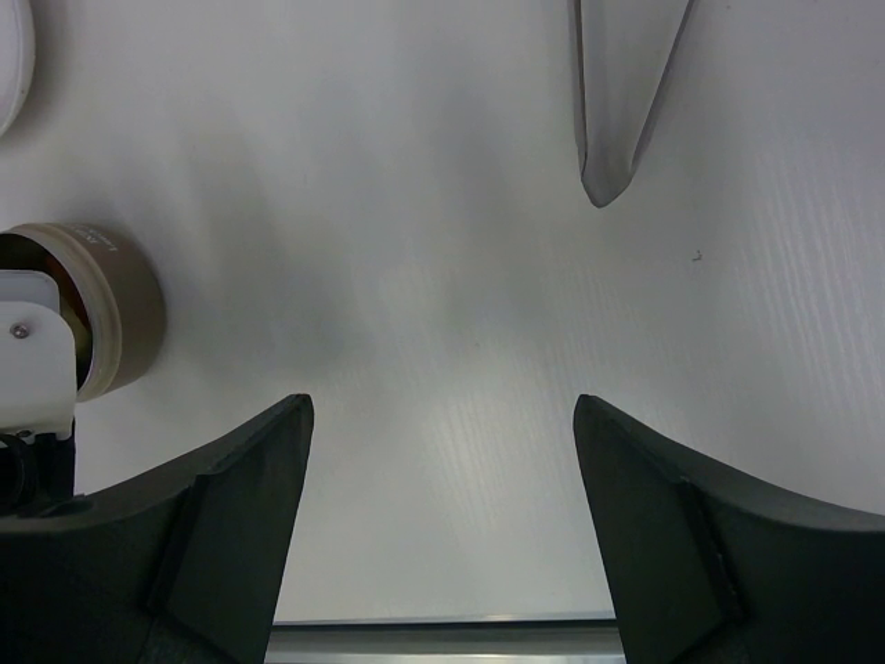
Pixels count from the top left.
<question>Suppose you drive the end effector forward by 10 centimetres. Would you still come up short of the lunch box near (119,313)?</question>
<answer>Yes</answer>
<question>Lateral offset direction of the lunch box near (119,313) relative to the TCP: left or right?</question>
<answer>Left</answer>
